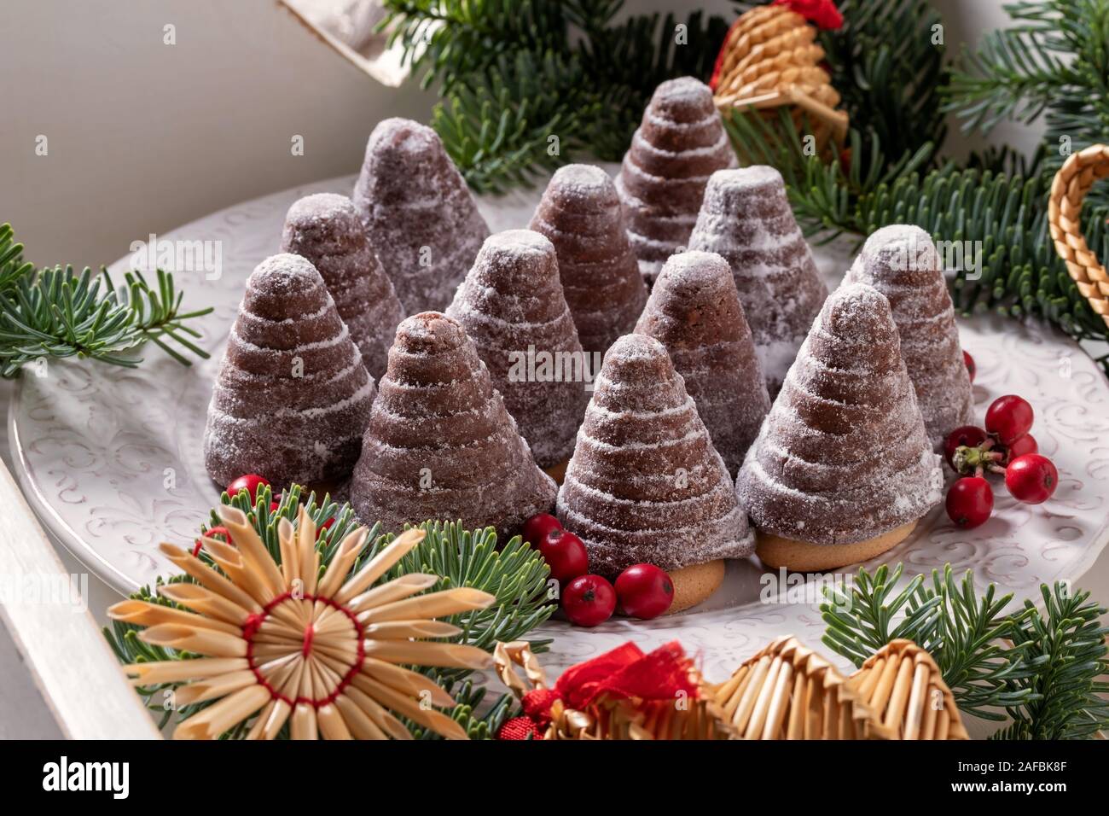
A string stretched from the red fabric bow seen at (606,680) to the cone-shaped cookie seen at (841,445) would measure 3.7in.
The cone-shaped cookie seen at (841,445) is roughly 1.3in across.
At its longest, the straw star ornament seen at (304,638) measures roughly 2.2in.
